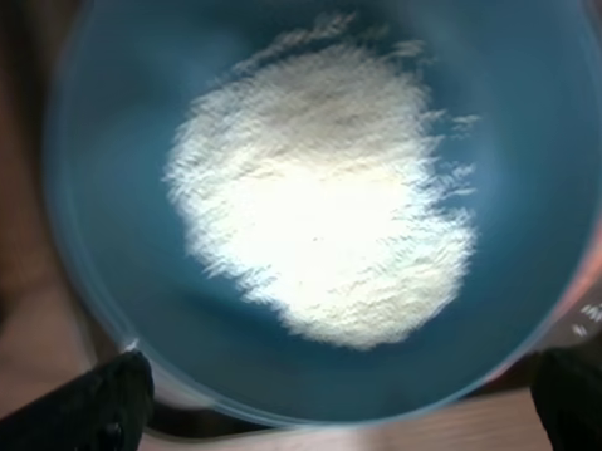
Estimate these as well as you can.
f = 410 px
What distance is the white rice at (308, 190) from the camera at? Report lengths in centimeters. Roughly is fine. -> 18 cm.
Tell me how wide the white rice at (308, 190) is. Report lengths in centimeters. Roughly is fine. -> 12 cm.
